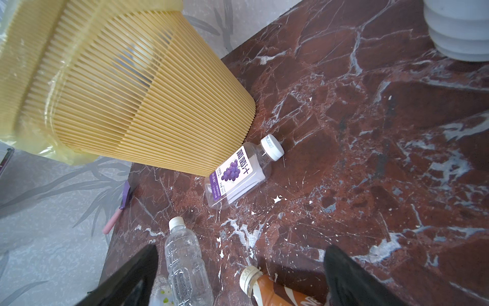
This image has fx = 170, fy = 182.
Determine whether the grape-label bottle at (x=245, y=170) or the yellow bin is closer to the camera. The yellow bin, by the look of it.
